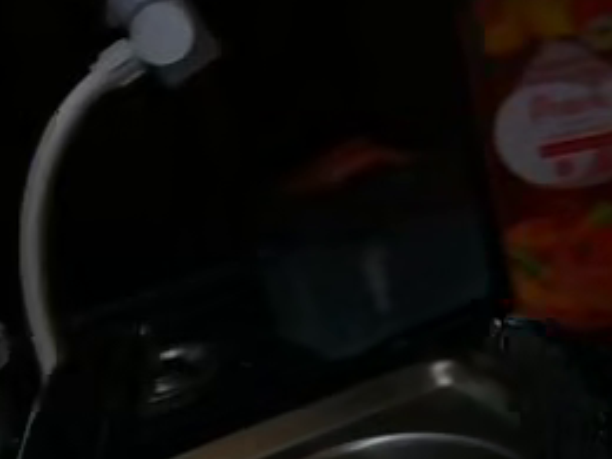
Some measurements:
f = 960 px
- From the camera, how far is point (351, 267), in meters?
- 0.556 meters
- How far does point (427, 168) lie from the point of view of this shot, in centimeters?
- 56.1 centimeters
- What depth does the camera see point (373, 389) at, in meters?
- 0.549 meters
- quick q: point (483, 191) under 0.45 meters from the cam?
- no
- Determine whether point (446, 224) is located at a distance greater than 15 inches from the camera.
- yes
